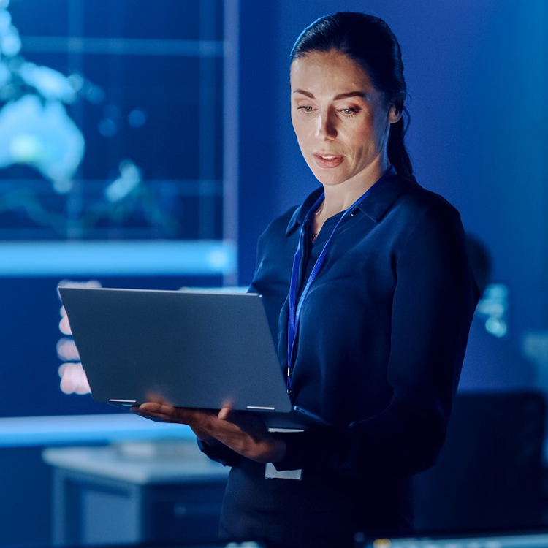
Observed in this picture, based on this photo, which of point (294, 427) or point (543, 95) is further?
point (543, 95)

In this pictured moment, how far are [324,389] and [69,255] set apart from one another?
507 cm

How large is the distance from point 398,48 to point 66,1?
490cm

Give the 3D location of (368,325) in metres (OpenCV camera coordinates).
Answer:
(0.15, 0.08, 2.85)

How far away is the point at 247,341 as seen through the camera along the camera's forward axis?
8.24ft

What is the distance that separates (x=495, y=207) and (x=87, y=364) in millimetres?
5845

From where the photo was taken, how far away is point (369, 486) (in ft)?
9.46

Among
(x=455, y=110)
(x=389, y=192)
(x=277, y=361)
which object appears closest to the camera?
(x=277, y=361)

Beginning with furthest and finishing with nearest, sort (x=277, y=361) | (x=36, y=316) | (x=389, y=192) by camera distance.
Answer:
1. (x=36, y=316)
2. (x=389, y=192)
3. (x=277, y=361)

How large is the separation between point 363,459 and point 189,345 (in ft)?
1.09

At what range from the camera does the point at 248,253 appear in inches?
152

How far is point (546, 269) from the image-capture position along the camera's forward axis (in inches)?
353

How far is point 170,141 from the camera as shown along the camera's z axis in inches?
314

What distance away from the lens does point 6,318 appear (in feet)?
25.1

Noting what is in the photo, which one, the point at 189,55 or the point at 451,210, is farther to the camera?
the point at 189,55

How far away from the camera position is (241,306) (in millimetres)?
2460

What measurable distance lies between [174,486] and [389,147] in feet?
11.1

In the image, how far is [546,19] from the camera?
8.82 m

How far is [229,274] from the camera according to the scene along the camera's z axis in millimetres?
8120

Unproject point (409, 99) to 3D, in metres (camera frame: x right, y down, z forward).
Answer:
(0.26, -0.33, 3.53)

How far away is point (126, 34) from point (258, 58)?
302cm

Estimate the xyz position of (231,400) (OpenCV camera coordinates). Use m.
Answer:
(-0.06, 0.18, 2.58)
